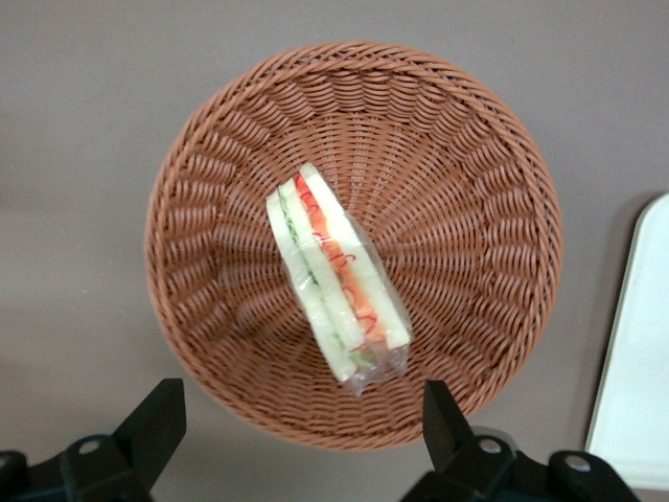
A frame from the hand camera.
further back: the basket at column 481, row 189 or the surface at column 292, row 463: The surface at column 292, row 463
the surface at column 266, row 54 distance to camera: 31.1 cm
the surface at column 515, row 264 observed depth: 30.1 cm
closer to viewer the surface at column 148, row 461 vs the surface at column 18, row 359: The surface at column 148, row 461
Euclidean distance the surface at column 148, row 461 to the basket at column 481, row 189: 27.7 cm
